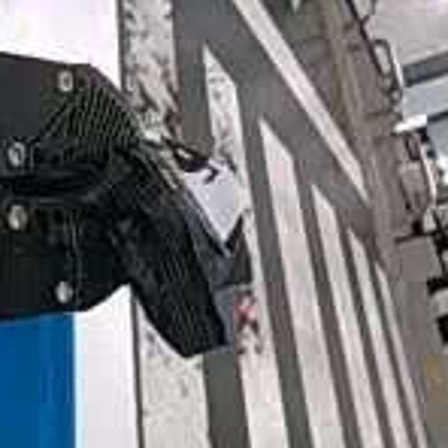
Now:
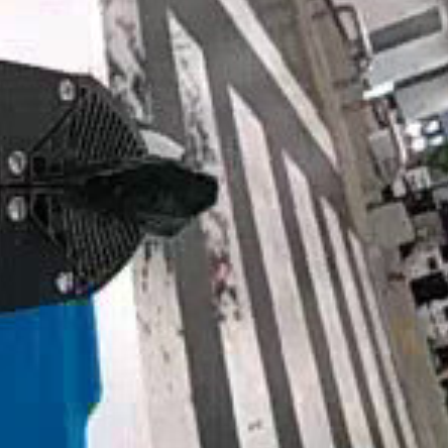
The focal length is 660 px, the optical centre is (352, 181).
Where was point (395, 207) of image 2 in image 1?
[423, 241]
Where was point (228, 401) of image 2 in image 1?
[245, 436]
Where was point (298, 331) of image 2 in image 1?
[319, 366]
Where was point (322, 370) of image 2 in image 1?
[343, 407]
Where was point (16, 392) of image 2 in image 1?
out of view
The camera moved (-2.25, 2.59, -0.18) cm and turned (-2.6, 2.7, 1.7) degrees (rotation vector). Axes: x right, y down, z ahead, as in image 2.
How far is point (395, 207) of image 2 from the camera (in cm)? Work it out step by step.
Same point in image 1: (423, 241)
Lens distortion: small
With the camera's turn undone = (423, 241) rotated by (2.6, -2.7, -1.7) degrees = (393, 209)
Parallax in x = 393 − 395 = -2 px, too small to triangulate
Depth ≈ 718.7 cm
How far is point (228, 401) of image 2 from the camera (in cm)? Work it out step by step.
Same point in image 1: (245, 436)
Lens distortion: small
With the camera's turn undone = (245, 436) rotated by (2.6, -2.7, -1.7) degrees = (222, 408)
Parallax in y = 408 − 401 = 7 px, too small to triangulate
Depth ≈ 245.8 cm
